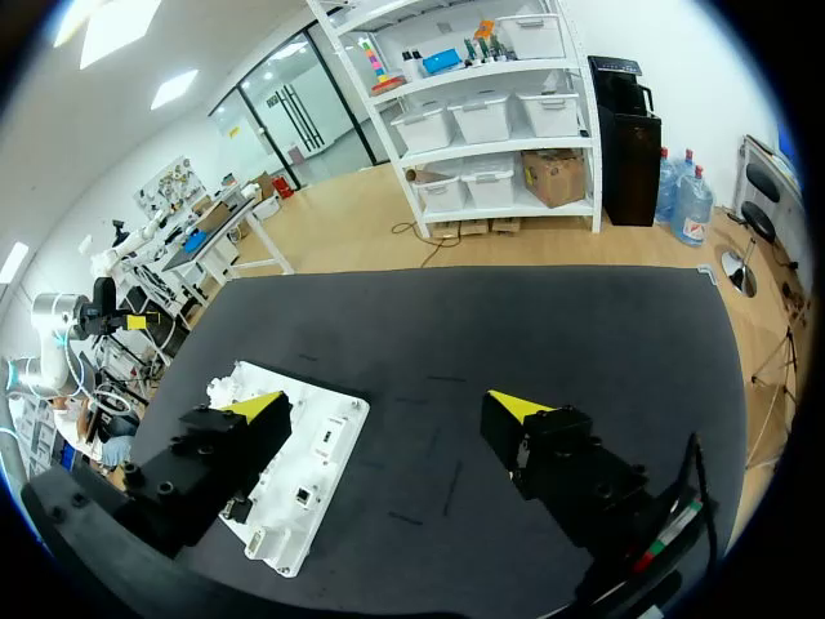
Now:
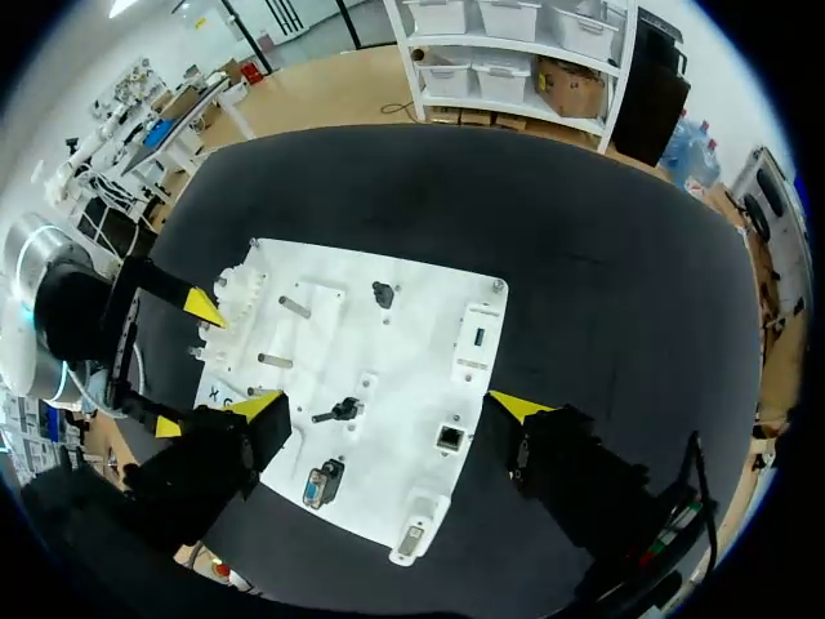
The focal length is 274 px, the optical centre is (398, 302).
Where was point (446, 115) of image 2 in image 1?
[447, 230]
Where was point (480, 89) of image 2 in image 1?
[472, 199]
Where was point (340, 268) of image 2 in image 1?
[277, 387]
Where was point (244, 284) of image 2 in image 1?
[225, 389]
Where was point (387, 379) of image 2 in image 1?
[285, 458]
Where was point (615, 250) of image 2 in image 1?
[473, 367]
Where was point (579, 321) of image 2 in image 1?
[416, 433]
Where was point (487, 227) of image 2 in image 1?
[366, 361]
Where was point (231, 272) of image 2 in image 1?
[217, 381]
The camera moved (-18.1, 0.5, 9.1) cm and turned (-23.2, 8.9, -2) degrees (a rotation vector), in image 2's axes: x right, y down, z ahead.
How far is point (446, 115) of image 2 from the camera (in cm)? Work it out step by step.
Same point in image 1: (447, 230)
Lens distortion: too large to triangulate
Depth ≈ 129.4 cm
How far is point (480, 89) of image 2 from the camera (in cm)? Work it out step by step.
Same point in image 1: (472, 199)
Lens distortion: too large to triangulate
Depth ≈ 111.0 cm
